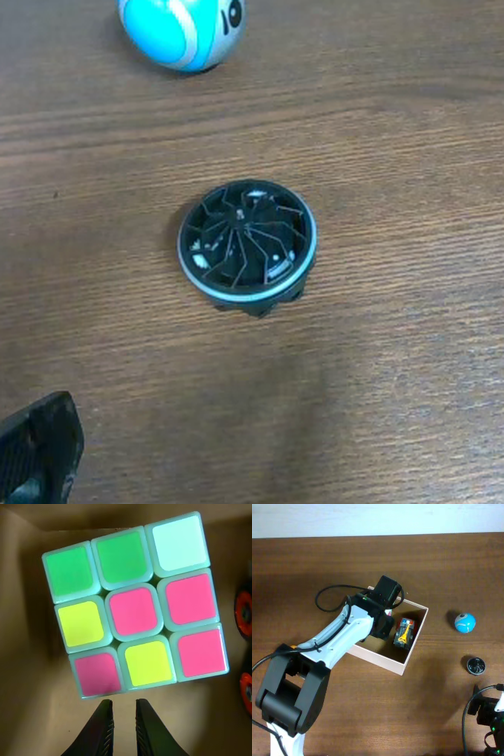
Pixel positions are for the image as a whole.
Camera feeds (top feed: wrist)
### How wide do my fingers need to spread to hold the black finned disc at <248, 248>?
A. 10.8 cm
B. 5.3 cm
B.

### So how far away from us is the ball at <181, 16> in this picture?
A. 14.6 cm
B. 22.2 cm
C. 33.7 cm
B.

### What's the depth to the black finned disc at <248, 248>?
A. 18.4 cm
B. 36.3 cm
A.

